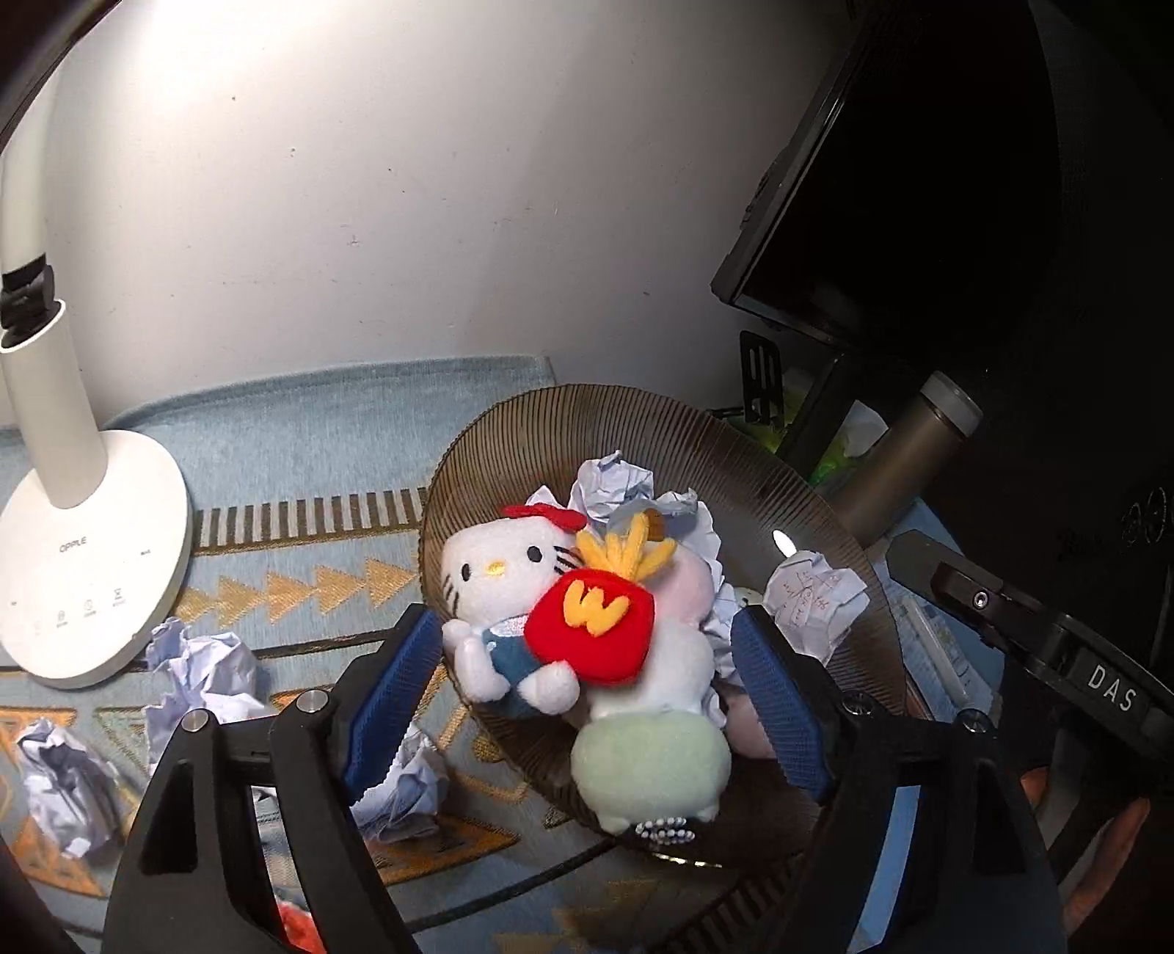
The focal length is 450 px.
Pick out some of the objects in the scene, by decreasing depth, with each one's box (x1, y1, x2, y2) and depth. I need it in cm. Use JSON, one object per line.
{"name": "brown tumbler bottle", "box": [829, 372, 982, 547], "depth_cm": 31.2}
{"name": "brown glass bowl", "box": [420, 385, 905, 867], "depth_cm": 24.1}
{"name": "crumpled white paper", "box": [763, 550, 869, 666], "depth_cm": 21.0}
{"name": "Hello Kitty plush toy", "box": [441, 503, 586, 718], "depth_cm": 14.8}
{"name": "red french fries plush", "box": [524, 514, 677, 685], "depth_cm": 12.7}
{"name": "crumpled white paper", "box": [351, 723, 448, 844], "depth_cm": 11.4}
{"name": "green and white plush", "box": [572, 547, 731, 845], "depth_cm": 11.4}

